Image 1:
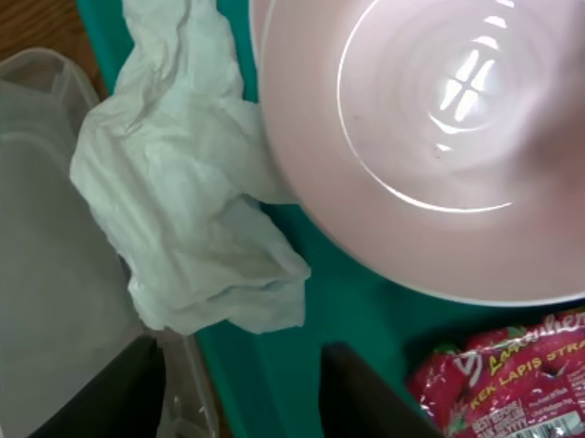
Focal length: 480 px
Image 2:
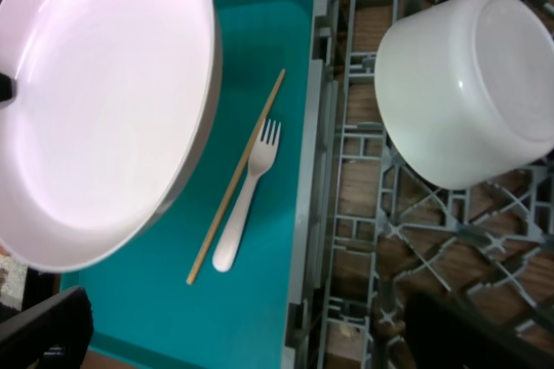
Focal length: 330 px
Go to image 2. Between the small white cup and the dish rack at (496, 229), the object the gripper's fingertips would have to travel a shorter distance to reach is the small white cup.
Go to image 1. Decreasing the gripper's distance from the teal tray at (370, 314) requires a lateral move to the right.
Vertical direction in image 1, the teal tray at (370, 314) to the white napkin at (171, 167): up.
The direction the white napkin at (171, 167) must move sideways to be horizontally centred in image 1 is right.
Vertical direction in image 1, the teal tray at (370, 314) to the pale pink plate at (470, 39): up.
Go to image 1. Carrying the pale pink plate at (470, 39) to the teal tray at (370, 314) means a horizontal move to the left in the frame.
